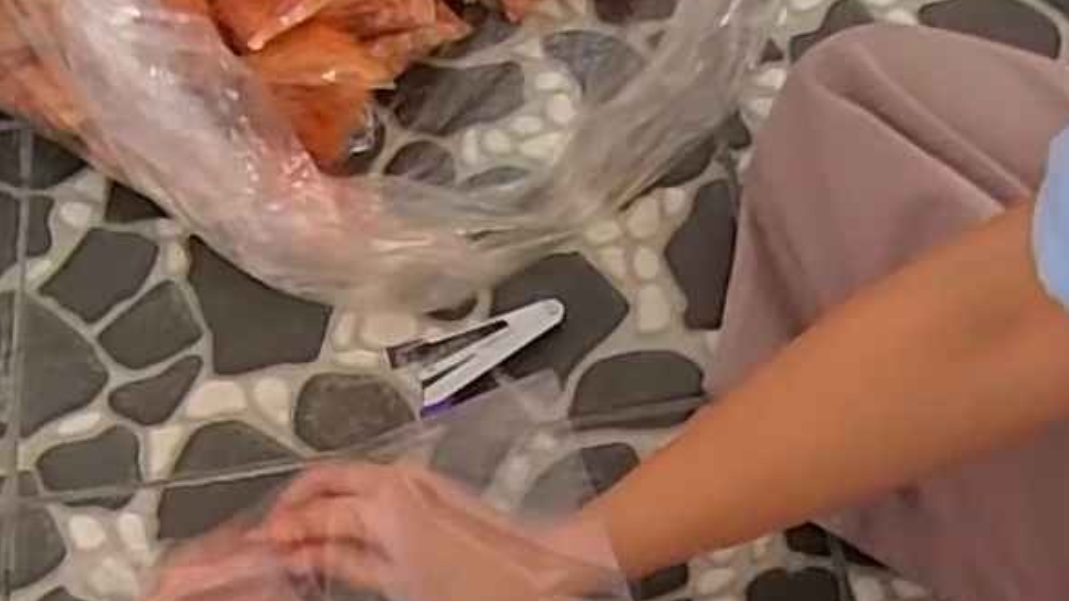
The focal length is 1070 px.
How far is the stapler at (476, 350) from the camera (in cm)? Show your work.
Edge pixels: (393, 368), (566, 311)
Physical span ≈ 9.6 cm
Span in the image = √((566 − 393)² + (368 − 311)²) = 182 px
Distance from the camera = focal length × physical span / span in the image = 1070 × 9.6 / 182 = 56.4 cm
